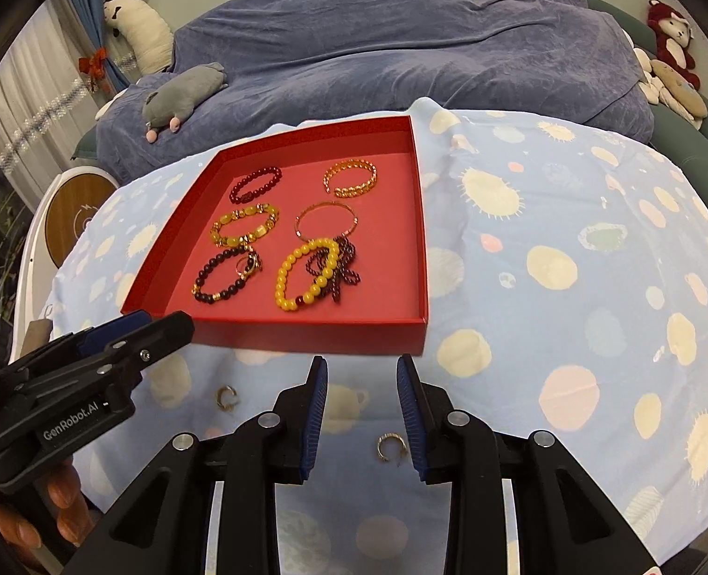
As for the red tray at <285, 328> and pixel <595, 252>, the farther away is pixel <595, 252>.
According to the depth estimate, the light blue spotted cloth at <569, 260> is 19.0 cm from the camera.
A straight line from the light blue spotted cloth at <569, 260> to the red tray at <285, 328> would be 22.3 cm long.
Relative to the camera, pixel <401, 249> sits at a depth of 22.5 cm.
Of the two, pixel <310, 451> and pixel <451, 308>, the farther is pixel <451, 308>.
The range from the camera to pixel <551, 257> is 19.5 cm.
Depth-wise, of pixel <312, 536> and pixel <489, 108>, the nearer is pixel <312, 536>.
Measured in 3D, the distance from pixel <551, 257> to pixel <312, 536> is 26.4 cm.
